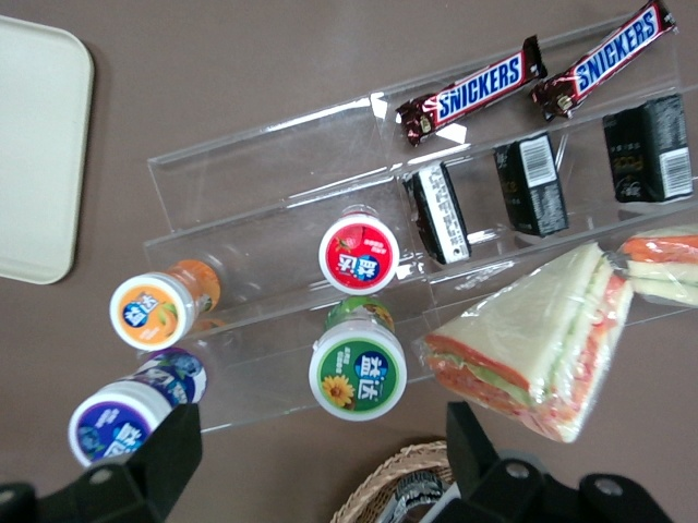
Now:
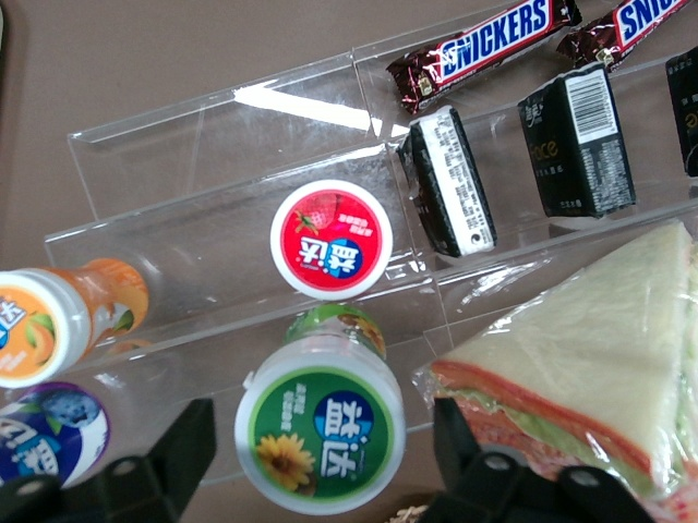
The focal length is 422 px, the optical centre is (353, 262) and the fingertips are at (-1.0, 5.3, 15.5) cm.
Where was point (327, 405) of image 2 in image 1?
[362, 359]
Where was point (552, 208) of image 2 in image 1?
[515, 226]
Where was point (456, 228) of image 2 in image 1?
[443, 245]
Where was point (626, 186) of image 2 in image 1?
[561, 216]
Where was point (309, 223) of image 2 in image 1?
[344, 245]
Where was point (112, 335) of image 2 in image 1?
[200, 315]
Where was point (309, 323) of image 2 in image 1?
[344, 310]
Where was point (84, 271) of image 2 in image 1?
[182, 272]
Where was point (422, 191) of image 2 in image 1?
[420, 217]
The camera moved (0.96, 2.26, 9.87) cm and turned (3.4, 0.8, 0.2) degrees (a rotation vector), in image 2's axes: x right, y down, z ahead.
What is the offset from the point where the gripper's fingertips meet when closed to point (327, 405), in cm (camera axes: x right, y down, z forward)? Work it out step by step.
Match in image 1: (362, 359)
Lens distortion: small
Without the rotation = (362, 359) rotated by (-3.4, -0.8, -0.2) degrees = (357, 386)
Shift in x = 357 - 327 = 30 px
Pixels from centre = 357 - 353 = 4 px
Depth = (focal length * move right - pixels from centre * move ahead) / shift = (422 * 0.96 - 4 * 9.87) / 30 = (405.12 - 39.48) / 30 = 365.64 / 30 = 12.2 cm
Right of the camera = (x - centre x) * depth / focal length = (327 - 353) * 12.2 / 422 = -0.8 cm
Down from the camera = (y - centre y) * depth / focal length = (405 - 262) * 12.2 / 422 = 4.1 cm
From the fingertips = (right, down, depth) - fingertips = (-0.8, 4.1, 12.2) - (-1.0, 5.3, 15.5) = (0.2, -1.2, -3.3) cm
Would the fingertips close on that exact spot? maybe
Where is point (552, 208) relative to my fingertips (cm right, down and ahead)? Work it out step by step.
Match in image 1: (515, 226)
Lens distortion: small
Without the rotation = (515, 226) rotated by (-3.4, -0.8, -0.2) degrees = (508, 251)
Shift in x = 508 - 552 = -44 px
Pixels from centre = 508 - 353 = 155 px
Depth = (focal length * move right - pixels from centre * move ahead) / shift = (422 * 0.96 - 155 * 9.87) / (-44) = (405.12 - 1529.85) / (-44) = -1124.73 / (-44) = 25.6 cm
Right of the camera = (x - centre x) * depth / focal length = (552 - 353) * 25.6 / 422 = 12.1 cm
Down from the camera = (y - centre y) * depth / focal length = (208 - 262) * 25.6 / 422 = -3.3 cm
From the fingertips = (right, down, depth) - fingertips = (12.1, -3.3, 25.6) - (-1.0, 5.3, 15.5) = (13.1, -8.6, 10.1) cm
Would the fingertips close on that exact spot? no
